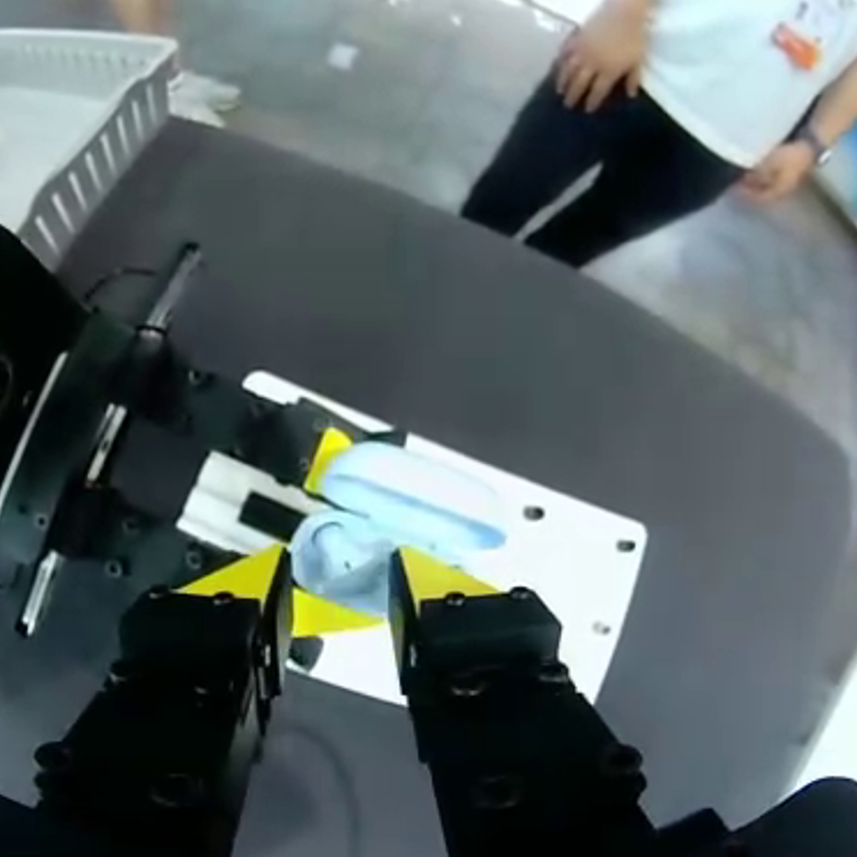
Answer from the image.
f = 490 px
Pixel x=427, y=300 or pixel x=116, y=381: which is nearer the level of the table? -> It's pixel x=427, y=300.
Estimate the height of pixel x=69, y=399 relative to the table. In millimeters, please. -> It's 170mm up.
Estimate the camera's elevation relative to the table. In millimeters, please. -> The camera is at 292mm.
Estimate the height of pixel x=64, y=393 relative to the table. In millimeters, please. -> Its height is 170mm.
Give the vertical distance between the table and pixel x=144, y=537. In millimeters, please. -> Its height is 155mm.
